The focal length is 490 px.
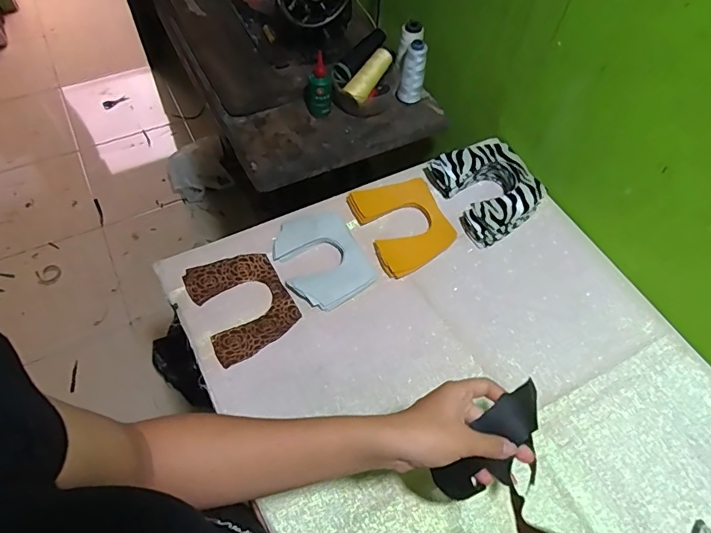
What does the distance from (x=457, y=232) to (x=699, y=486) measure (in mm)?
436

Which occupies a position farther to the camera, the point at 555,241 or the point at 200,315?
the point at 555,241

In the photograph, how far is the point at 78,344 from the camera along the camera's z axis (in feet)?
4.895

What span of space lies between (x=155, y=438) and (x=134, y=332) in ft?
4.103

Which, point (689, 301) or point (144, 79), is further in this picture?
point (144, 79)

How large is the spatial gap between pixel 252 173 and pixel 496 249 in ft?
1.381

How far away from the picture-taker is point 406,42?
897mm

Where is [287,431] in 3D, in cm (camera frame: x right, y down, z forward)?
(-5.5, 13.2, 38.8)

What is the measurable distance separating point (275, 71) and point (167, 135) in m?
1.197

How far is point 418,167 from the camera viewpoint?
0.818 meters

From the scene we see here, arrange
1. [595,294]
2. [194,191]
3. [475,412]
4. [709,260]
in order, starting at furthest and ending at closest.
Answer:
[194,191] > [595,294] > [709,260] > [475,412]

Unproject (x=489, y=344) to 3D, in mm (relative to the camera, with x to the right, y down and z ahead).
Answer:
(184, 107, 674)

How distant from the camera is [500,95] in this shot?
2.711ft

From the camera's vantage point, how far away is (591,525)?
0.550 meters

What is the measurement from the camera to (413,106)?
0.941 meters

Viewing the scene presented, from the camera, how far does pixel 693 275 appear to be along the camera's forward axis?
65.2 centimetres

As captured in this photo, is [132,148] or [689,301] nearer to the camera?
[689,301]

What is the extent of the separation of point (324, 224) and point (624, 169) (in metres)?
0.429

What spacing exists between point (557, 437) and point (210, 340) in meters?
0.457

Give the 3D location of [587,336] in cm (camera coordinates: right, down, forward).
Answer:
(32.2, 9.8, 68.6)

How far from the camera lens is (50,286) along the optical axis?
158.2cm

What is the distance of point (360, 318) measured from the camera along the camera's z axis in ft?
2.226

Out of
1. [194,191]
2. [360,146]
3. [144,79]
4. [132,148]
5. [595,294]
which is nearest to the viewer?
[595,294]
